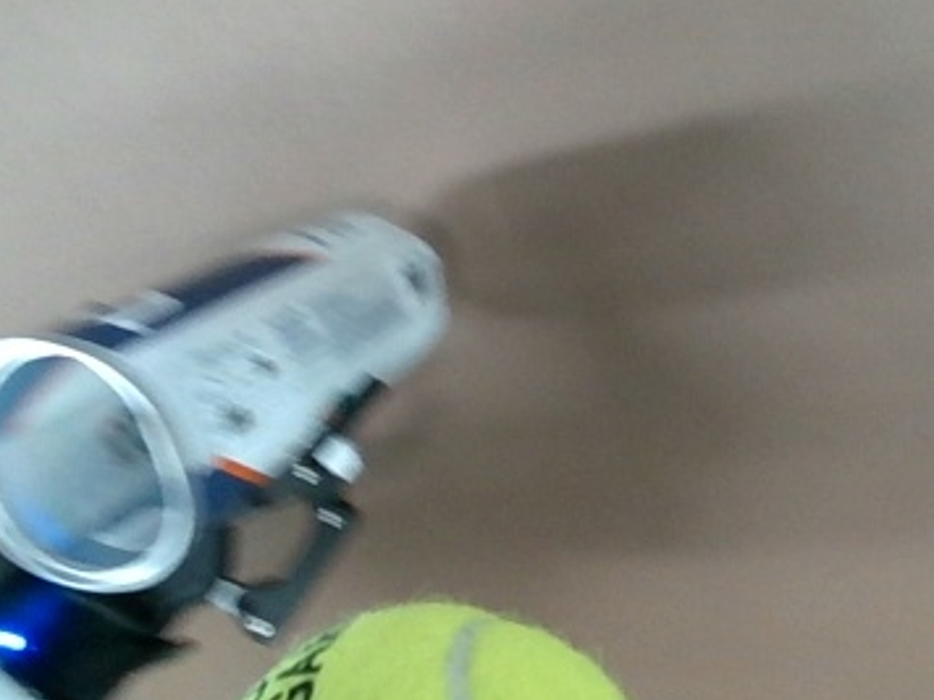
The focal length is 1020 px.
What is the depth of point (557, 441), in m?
0.523
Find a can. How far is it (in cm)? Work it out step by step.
Position in the image: (114, 436)
Opposite edges: (164, 290), (247, 508)
Size in pixels = √((247 - 164)² + (508 - 290)²) = 233 px
Real size ≈ 7.7 cm
Distance = focal length · real size / size in pixels = 1020 · 7.7 / 233 = 33.7 cm
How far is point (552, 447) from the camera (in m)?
0.526
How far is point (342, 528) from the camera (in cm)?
43.0
